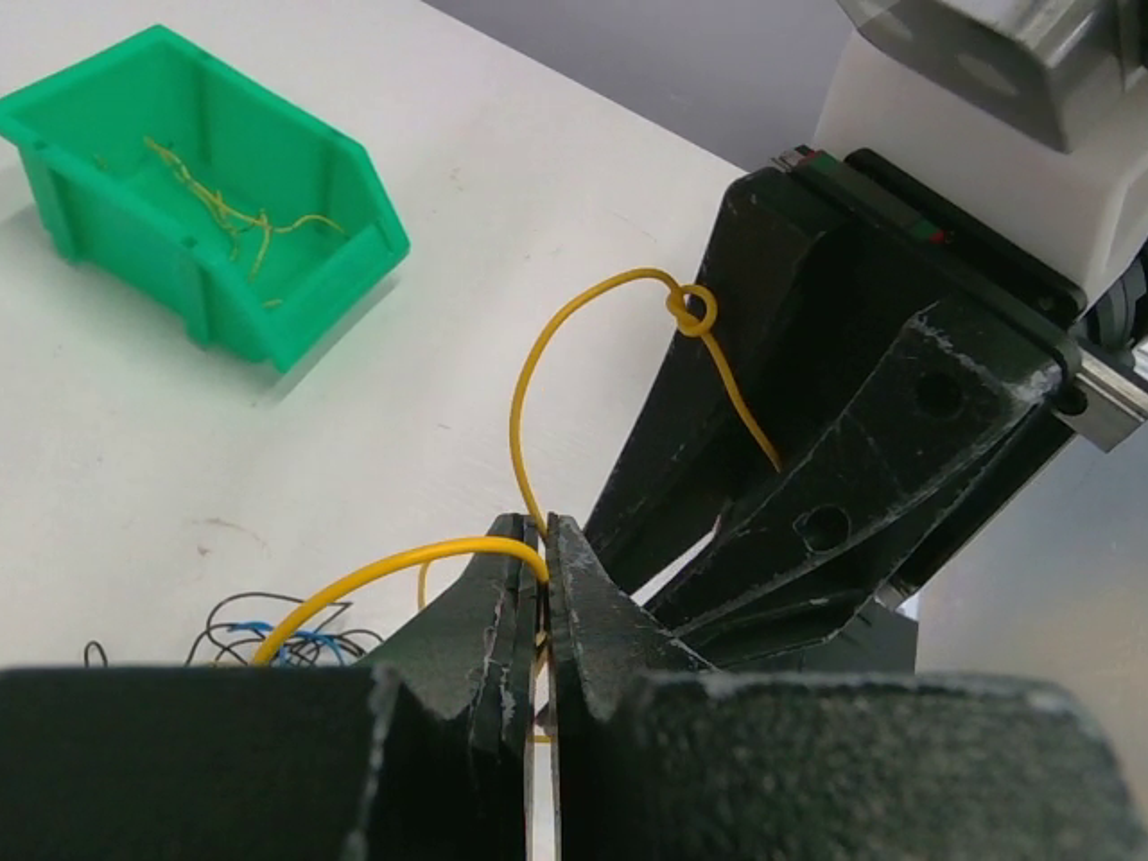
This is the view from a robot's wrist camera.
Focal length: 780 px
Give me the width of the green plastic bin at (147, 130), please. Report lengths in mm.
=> 131
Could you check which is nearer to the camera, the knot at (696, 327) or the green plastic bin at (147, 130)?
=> knot
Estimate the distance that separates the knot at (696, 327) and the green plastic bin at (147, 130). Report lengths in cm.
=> 42.6
